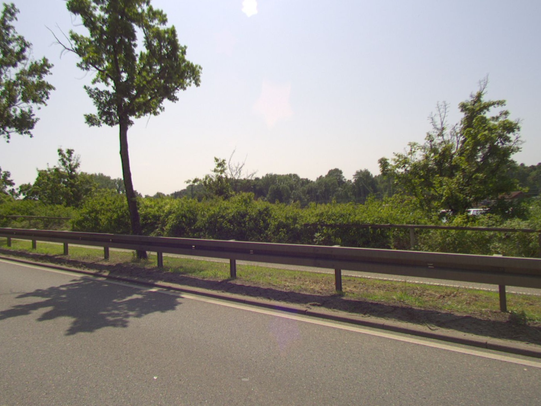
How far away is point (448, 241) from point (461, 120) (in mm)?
4559

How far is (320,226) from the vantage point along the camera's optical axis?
10.3 meters

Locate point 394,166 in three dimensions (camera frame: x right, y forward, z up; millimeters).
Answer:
(3523, 11704, 1016)

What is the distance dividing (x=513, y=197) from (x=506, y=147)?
1254mm

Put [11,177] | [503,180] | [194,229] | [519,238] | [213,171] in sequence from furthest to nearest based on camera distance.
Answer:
[11,177]
[213,171]
[194,229]
[503,180]
[519,238]

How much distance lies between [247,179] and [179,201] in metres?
6.17

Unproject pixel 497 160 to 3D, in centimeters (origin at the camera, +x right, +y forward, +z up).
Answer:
(587, 1090, 108)

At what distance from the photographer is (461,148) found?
1159 centimetres

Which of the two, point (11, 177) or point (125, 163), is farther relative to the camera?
point (11, 177)

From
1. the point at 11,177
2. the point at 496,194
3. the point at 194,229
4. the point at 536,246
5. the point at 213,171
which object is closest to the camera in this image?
the point at 536,246

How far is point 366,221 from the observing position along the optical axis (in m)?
9.67

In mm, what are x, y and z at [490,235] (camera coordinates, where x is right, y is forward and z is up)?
(4485, 8572, -648)

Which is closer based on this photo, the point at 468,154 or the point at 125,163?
the point at 125,163

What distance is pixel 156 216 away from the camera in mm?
14076

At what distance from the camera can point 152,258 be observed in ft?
32.5

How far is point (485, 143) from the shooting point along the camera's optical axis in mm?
10393

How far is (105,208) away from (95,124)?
8.14m

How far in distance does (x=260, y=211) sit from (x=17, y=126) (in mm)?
12642

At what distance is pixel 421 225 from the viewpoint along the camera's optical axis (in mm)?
9151

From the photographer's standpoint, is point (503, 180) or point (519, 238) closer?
point (519, 238)

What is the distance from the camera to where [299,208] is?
12.4 meters

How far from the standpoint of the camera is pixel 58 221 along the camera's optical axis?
19.1m

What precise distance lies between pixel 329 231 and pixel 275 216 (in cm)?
191
